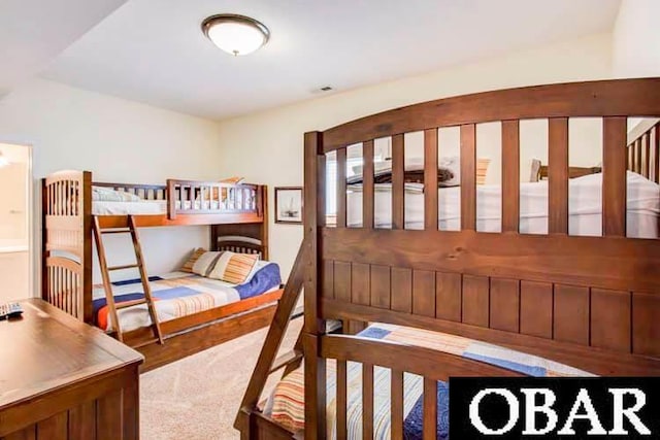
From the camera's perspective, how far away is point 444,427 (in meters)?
1.37

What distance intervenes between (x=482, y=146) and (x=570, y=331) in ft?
8.07

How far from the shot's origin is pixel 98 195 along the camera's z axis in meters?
3.12

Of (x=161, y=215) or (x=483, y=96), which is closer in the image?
(x=483, y=96)

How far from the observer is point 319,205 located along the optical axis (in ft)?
4.66

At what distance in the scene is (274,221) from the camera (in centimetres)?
451

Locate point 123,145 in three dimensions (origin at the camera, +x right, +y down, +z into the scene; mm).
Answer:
(-2428, -872, 4066)

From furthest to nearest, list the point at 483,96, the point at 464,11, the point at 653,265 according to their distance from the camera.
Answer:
the point at 464,11 → the point at 483,96 → the point at 653,265

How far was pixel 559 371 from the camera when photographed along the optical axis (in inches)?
71.5

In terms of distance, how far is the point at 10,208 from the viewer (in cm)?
448

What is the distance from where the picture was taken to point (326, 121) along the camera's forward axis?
159 inches

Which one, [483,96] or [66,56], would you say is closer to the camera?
[483,96]

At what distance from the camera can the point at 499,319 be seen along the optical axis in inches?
39.3

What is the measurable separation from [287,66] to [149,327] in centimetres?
257

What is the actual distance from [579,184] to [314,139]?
908 mm

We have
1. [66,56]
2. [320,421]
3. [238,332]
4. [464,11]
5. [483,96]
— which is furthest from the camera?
[238,332]

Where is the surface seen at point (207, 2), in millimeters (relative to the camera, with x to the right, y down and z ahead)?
(-762, -1356, 2158)

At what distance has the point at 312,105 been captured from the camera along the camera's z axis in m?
4.15

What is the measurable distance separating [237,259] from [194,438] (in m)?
2.21

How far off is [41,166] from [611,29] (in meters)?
5.04

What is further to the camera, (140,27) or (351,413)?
(140,27)

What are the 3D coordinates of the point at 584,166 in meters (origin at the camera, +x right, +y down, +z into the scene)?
(1.97, -0.42, 2.68)

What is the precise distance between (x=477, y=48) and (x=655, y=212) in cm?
241
